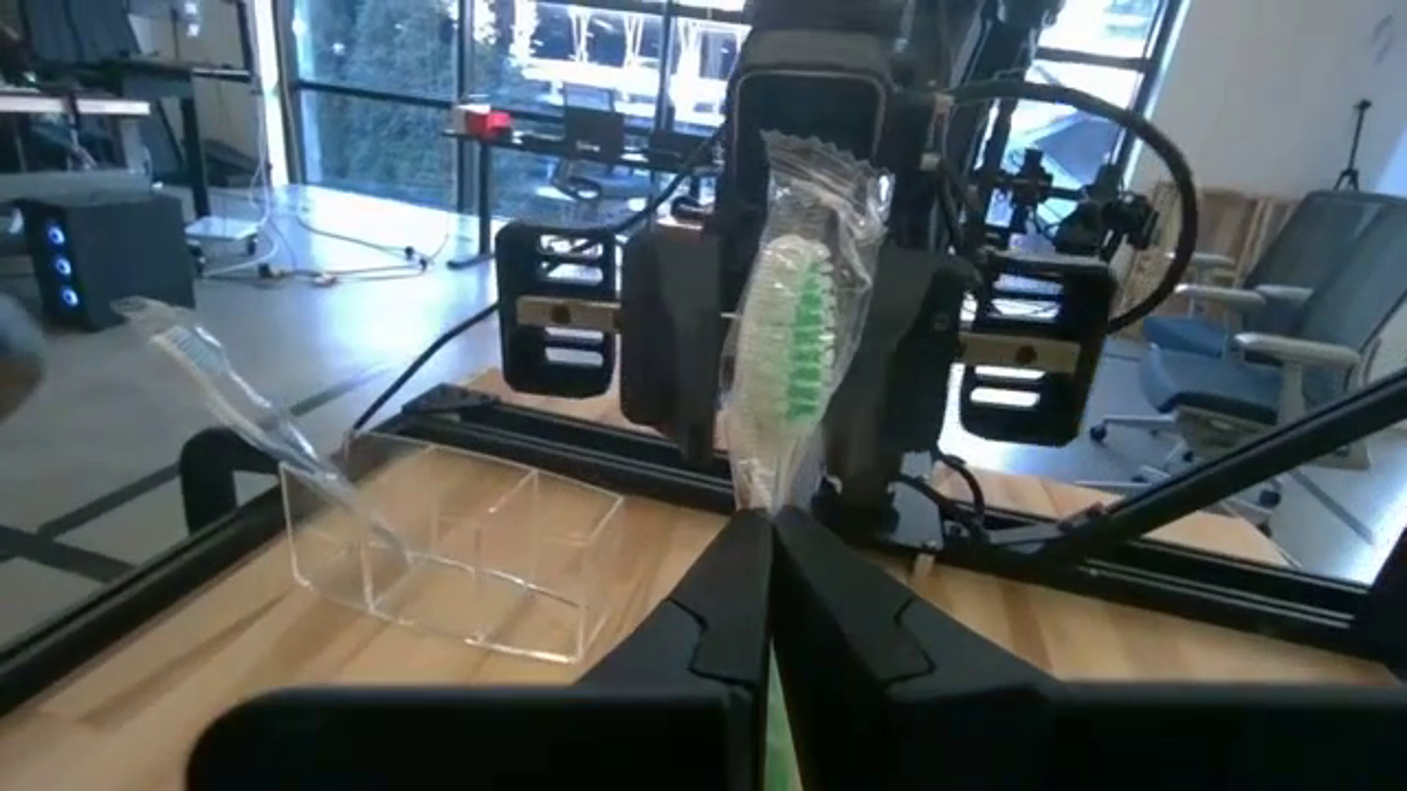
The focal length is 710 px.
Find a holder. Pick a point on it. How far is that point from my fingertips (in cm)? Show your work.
Where the fingertips would meet: at (774, 526), depth ~ 11.0 cm
Holder: at (495, 574), depth ~ 44.2 cm
Forward = object depth - fingertip depth = 44.2 - 11.0 = 33.2 cm
Right of the fingertips ~ -14.2 cm
Down from the fingertips ~ 8.8 cm
Total distance = sqrt(forward**2 + right**2 + down**2) = sqrt(33.2**2 + (-14.2)**2 + 8.8**2) = 37.2 cm
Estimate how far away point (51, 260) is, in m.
2.668
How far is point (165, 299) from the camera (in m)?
2.979
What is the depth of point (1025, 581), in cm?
50.9
